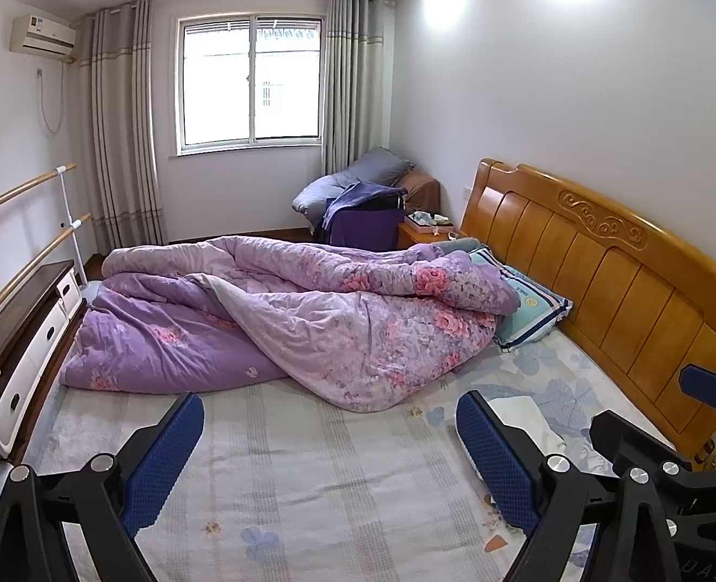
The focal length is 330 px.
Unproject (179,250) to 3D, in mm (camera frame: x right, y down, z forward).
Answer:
(-772, -184, 1285)

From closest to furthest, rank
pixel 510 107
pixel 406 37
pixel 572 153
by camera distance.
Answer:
pixel 572 153
pixel 510 107
pixel 406 37

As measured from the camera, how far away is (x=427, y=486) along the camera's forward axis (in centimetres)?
70.4

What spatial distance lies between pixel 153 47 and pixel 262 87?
119.8cm

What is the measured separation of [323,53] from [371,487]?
3.342 meters

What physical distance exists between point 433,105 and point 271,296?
216.7 cm

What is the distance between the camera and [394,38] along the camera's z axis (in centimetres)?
267.6

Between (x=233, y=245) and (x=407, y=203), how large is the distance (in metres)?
1.450

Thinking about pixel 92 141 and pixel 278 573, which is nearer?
pixel 278 573

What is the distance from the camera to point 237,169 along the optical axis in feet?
9.386

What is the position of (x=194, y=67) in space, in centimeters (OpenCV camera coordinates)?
(-149.9, -217.5, 233.8)

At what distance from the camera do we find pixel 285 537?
558 mm

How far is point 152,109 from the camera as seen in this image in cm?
225.7

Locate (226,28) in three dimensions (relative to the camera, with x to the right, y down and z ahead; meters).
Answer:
(-1.182, -2.563, 2.244)

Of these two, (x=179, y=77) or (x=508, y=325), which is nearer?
(x=508, y=325)

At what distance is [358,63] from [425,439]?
3.163 m

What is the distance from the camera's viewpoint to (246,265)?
1.404 m

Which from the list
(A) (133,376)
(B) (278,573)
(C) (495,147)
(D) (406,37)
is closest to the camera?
(B) (278,573)

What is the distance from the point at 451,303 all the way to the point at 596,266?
0.699 metres

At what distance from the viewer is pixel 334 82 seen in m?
2.670

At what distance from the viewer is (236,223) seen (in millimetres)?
3073

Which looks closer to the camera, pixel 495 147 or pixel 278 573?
pixel 278 573

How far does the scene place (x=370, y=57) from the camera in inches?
105.39
